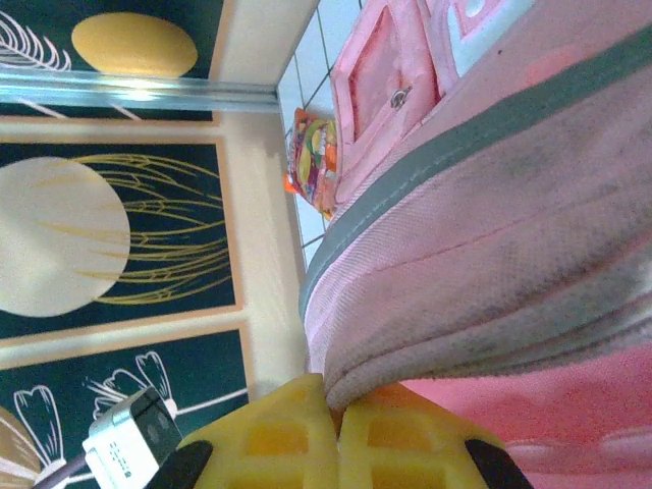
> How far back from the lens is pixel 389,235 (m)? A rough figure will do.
0.09 metres
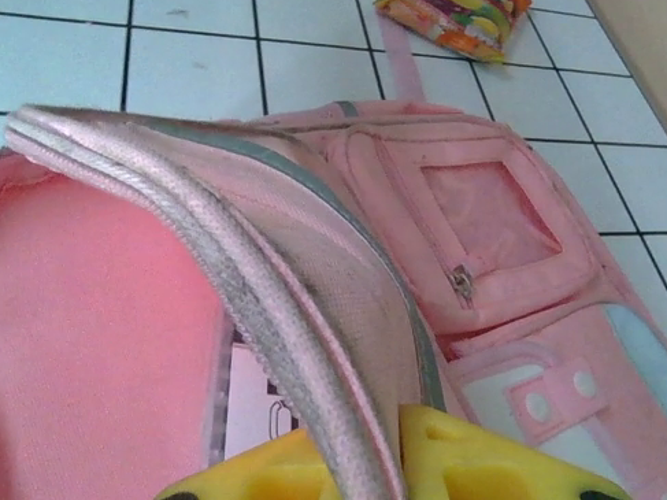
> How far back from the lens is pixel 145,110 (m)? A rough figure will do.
0.39 metres
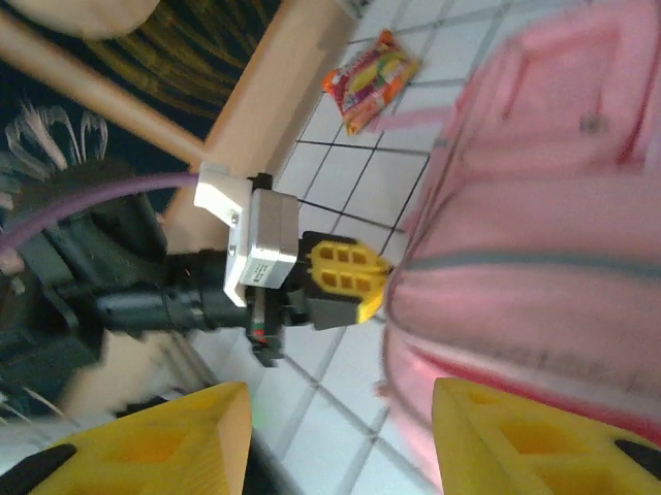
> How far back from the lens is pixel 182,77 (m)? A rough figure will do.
0.67 metres
